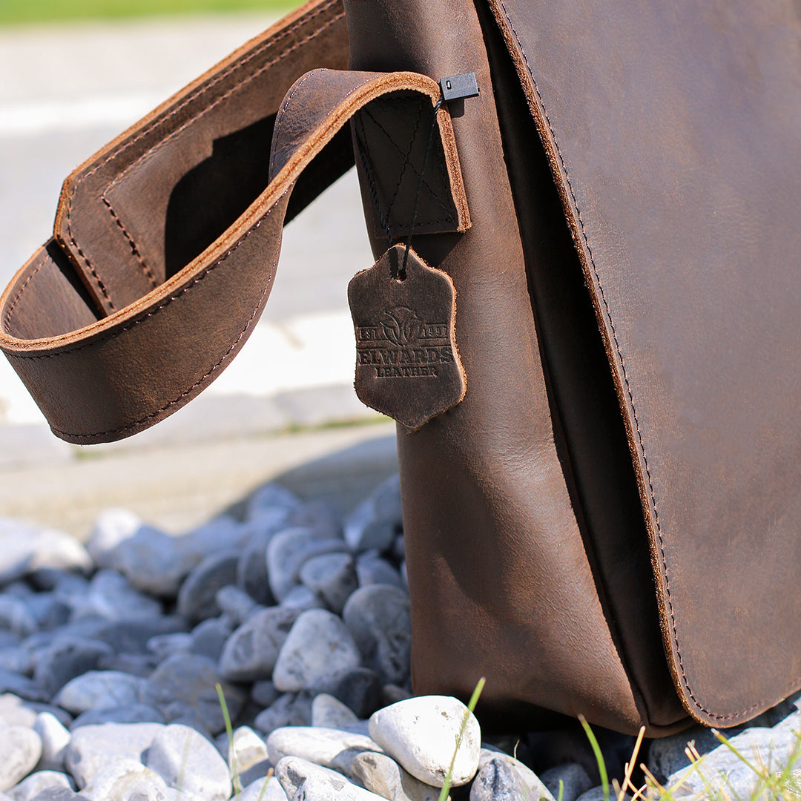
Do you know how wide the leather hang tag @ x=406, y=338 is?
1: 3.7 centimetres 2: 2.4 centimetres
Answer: 1
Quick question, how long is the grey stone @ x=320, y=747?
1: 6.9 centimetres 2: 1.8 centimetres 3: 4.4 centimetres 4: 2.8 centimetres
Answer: 3
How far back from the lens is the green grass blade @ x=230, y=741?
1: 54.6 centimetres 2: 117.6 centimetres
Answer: 1
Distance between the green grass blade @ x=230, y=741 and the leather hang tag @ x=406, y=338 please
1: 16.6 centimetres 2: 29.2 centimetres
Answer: 1
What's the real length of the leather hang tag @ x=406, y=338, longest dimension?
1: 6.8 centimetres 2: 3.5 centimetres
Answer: 1
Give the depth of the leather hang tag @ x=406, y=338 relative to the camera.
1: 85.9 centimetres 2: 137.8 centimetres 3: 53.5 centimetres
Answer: 3
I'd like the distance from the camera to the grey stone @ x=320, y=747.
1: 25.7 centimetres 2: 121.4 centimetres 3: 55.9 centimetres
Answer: 3
